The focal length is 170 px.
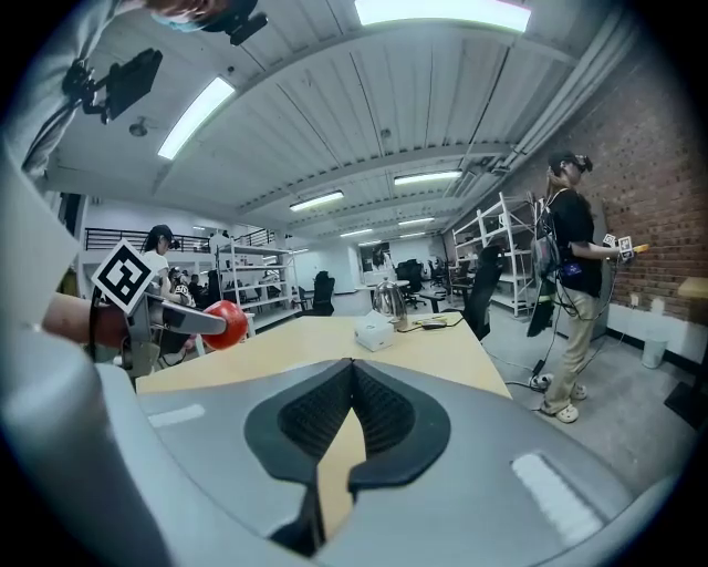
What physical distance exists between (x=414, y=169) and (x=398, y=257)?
9.411ft

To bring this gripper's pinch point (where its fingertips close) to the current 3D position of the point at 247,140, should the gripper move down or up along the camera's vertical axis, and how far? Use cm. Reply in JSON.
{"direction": "up", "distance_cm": 182.7}

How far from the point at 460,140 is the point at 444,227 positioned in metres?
3.080

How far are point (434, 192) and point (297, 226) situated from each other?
4058 millimetres

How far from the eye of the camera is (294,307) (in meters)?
4.738

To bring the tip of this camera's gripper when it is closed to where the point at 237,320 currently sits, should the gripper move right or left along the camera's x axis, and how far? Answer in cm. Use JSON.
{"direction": "left", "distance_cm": 18.1}

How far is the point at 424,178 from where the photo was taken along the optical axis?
2524 mm

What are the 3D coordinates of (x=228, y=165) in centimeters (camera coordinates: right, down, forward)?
(-192.7, -171.0, 190.4)

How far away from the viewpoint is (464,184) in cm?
296.6

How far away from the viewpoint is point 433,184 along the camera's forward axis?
3440 millimetres

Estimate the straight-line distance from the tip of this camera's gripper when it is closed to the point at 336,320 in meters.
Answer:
0.883

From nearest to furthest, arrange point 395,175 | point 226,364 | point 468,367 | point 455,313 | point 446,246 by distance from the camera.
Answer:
point 468,367 < point 226,364 < point 455,313 < point 395,175 < point 446,246

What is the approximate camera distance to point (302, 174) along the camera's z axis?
8.664 feet

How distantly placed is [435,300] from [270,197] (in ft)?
11.364

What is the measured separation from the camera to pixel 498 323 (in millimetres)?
2016

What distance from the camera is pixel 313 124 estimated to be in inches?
63.09

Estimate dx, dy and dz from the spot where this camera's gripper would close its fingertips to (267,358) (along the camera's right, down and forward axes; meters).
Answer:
(-0.314, 0.240, 0.431)

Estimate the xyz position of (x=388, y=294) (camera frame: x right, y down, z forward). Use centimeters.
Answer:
(14.3, 6.8, 70.0)

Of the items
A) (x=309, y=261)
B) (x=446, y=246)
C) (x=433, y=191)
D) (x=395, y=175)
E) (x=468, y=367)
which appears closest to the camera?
(x=468, y=367)

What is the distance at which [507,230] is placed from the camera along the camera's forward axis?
85.56 inches

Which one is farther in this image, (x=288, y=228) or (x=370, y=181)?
(x=288, y=228)

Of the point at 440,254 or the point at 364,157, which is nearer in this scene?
the point at 364,157

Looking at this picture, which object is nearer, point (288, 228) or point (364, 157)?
point (364, 157)

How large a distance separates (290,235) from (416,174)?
13.762ft

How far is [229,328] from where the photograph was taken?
214mm

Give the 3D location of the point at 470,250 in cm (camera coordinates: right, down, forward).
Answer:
(325.4, -76.3, 415.5)

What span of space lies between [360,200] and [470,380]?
4.463m
